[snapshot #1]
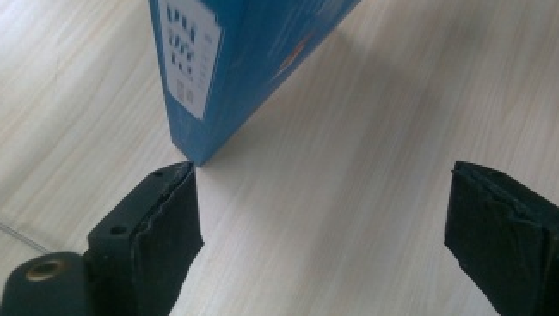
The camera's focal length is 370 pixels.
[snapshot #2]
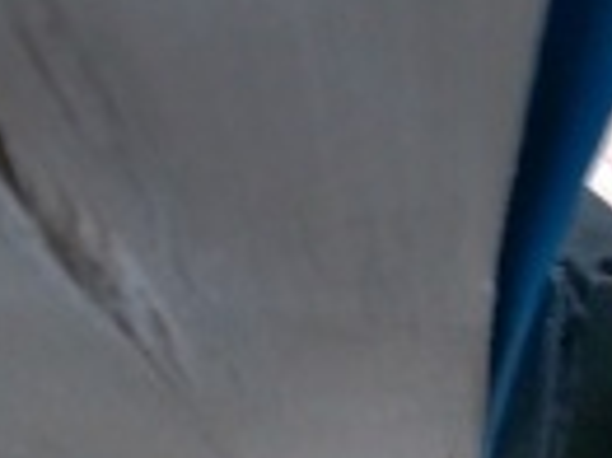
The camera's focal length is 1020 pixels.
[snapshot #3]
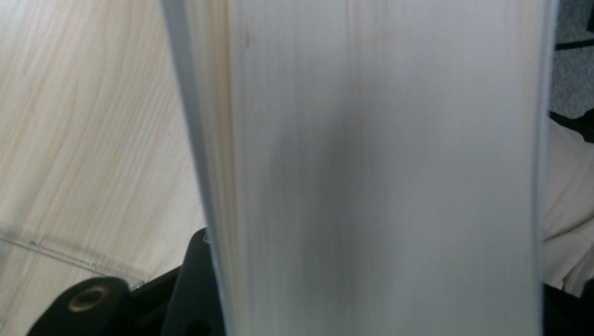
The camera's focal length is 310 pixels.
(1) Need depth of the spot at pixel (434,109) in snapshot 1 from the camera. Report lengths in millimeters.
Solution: 299 mm
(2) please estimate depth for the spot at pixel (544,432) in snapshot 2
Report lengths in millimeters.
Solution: 85 mm
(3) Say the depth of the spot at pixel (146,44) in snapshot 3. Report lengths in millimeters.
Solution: 279 mm
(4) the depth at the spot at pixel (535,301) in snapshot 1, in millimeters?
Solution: 62 mm
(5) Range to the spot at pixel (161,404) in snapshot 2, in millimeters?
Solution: 70 mm
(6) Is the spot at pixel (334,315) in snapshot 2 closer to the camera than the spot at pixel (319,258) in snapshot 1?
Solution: yep
